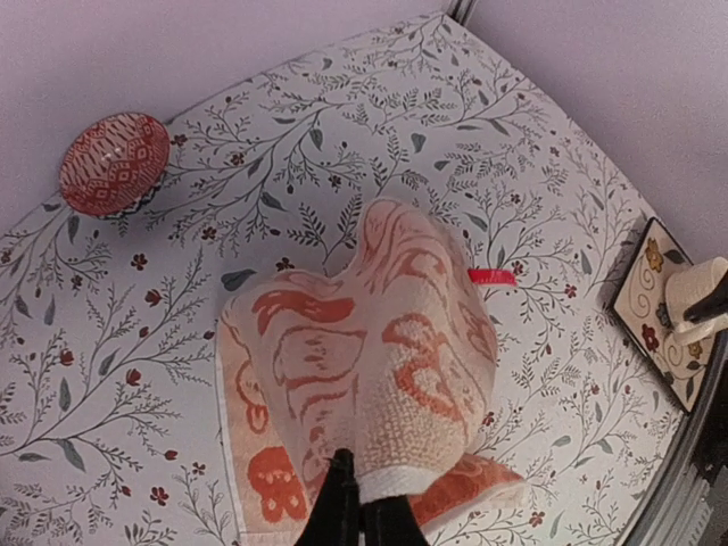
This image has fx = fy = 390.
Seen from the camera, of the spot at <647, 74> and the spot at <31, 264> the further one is the spot at <647, 74>.
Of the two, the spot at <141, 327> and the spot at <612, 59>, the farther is the spot at <612, 59>.
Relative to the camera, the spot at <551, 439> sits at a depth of 0.33 meters.
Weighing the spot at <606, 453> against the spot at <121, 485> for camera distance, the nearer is the spot at <121, 485>.
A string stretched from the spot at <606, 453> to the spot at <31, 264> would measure 0.65 meters.
